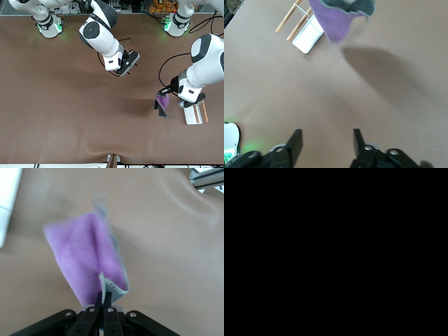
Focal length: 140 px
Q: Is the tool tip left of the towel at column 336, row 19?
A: Yes.
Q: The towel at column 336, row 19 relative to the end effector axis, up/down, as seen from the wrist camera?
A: The towel at column 336, row 19 is 19.2 cm up.
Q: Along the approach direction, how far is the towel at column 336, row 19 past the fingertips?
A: Close to 17.1 cm.
